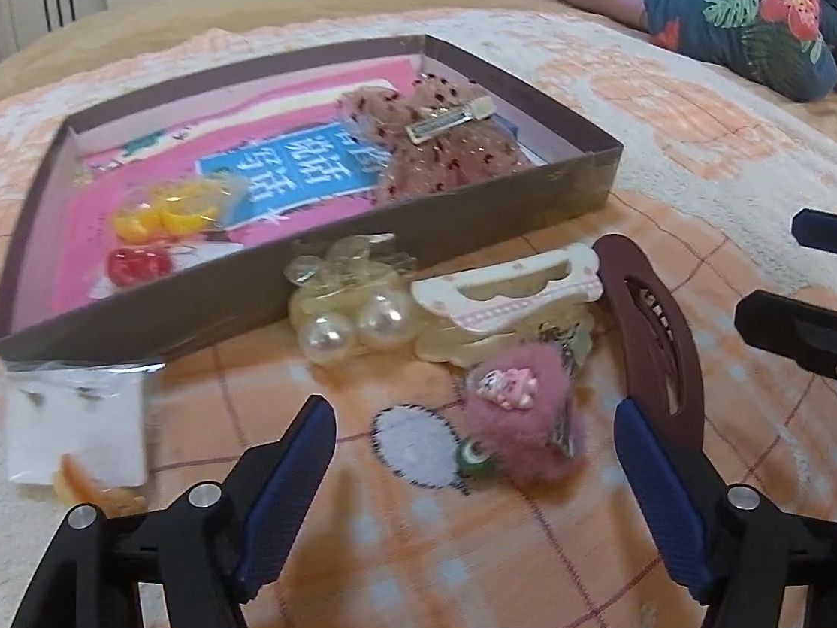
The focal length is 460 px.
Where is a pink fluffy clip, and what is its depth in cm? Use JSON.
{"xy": [516, 394], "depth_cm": 11.9}
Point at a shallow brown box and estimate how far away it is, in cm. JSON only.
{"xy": [211, 302], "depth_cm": 14.3}
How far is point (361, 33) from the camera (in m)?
0.448
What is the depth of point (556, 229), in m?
0.230
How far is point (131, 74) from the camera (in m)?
0.368
